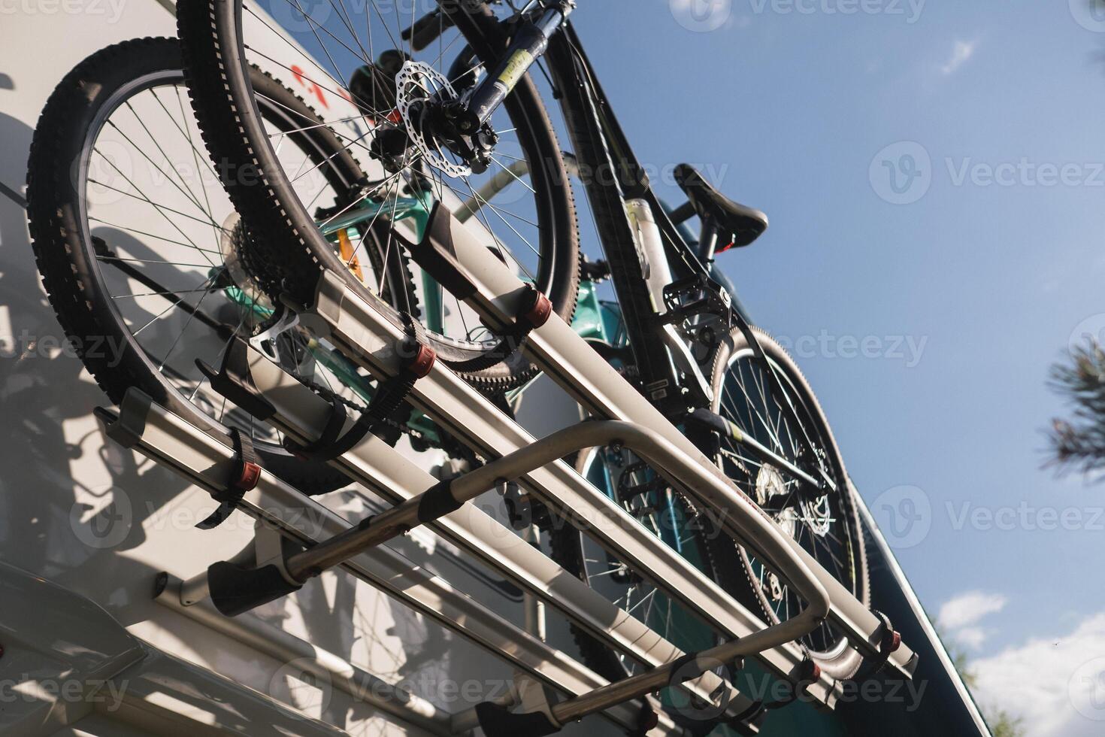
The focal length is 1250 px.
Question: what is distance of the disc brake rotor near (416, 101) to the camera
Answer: around 1.72 m

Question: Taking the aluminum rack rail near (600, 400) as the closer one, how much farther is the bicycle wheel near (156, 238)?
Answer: around 0.51 m

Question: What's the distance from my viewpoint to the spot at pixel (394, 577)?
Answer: around 1.75 m

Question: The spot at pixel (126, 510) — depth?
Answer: around 1.90 m

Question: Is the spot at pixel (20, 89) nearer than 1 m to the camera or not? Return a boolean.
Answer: false

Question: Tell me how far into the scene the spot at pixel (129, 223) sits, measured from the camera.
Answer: around 2.09 m

